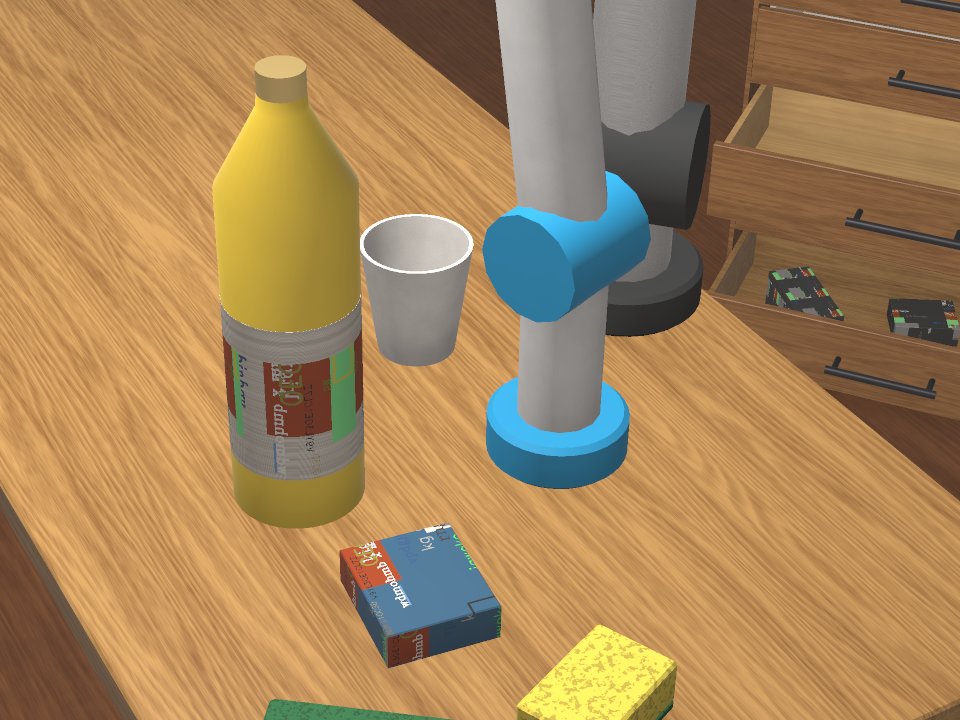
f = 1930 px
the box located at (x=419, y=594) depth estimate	3.8 ft
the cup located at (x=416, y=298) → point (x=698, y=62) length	6.7 ft
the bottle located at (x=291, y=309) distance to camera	3.8 ft
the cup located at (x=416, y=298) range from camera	4.5 ft
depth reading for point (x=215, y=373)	4.6 ft
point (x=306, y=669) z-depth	3.8 ft
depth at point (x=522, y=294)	4.0 ft
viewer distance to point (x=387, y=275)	4.5 ft
